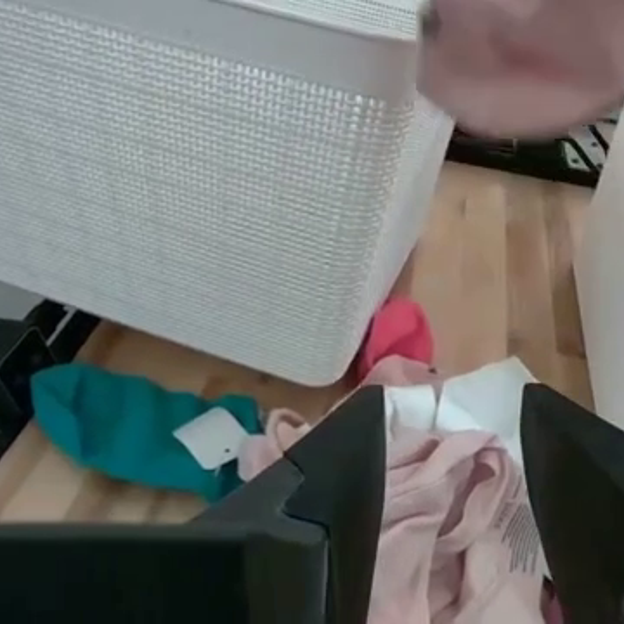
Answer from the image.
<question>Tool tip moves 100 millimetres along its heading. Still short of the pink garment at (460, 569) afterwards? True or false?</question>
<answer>true</answer>
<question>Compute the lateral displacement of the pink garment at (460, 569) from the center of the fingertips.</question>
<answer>right: 23 millimetres</answer>
